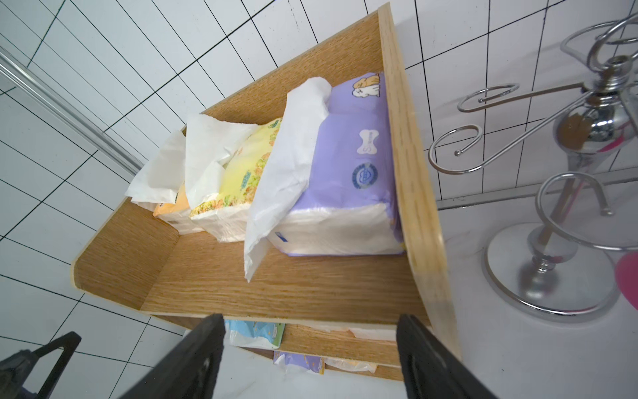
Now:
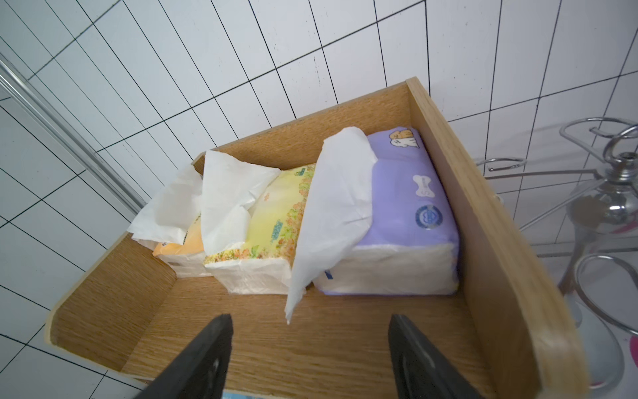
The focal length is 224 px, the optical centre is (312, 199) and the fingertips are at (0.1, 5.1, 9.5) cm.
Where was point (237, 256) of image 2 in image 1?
[214, 207]
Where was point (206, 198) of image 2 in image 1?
[188, 158]
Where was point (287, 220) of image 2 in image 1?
[255, 170]
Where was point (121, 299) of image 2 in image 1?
[131, 253]
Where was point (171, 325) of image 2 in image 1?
[176, 272]
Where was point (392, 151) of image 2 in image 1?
[349, 104]
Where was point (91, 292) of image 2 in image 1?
[102, 248]
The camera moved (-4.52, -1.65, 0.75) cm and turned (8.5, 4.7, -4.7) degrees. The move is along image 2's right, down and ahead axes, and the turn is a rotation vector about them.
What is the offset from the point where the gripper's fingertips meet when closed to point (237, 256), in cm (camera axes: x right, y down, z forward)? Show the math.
Same point in image 1: (214, 207)
Lens distortion: small
Corrected for the turn = (214, 207) rotated by (-8.5, -4.7, 4.7) degrees = (188, 232)
Parallax in x = 188 − 237 = -49 px
Pixels from centre = 188 − 312 = -124 px
Depth = (focal length × move right − pixels from centre × move ahead) / parallax = (224 × (-4.52) − (-124) × 0.75) / (-49) = (-1012.48 − (-93)) / (-49) = -919.48 / (-49) = 18.8 cm
Right of the camera ≈ -6.3 cm
Down from the camera ≈ 4.4 cm
From the fingertips = (right, down, depth) − fingertips = (-6.3, 4.4, 18.8) − (0.1, 5.1, 9.5) = (-6.4, -0.7, 9.3) cm
Would closing now pinch that exact spot? no
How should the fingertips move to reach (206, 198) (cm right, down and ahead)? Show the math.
Same point in image 1: (188, 158)
Lens distortion: small
Corrected for the turn = (188, 158) rotated by (-8.5, -4.7, 4.7) degrees = (168, 179)
Parallax in x = 168 − 206 = -38 px
Pixels from centre = 168 − 312 = -144 px
Depth = (focal length × move right − pixels from centre × move ahead) / parallax = (224 × (-4.52) − (-144) × 0.75) / (-38) = (-1012.48 − (-108)) / (-38) = -904.48 / (-38) = 23.8 cm
Right of the camera = (x − centre x) × depth / focal length = (206 − 312) × 23.8 / 224 = -11.3 cm
Down from the camera = (y − centre y) × depth / focal length = (198 − 199) × 23.8 / 224 = -0.1 cm
From the fingertips = (right, down, depth) − fingertips = (-11.3, -0.1, 23.8) − (0.1, 5.1, 9.5) = (-11.4, -5.2, 14.3) cm
Would closing now pinch that exact spot? no
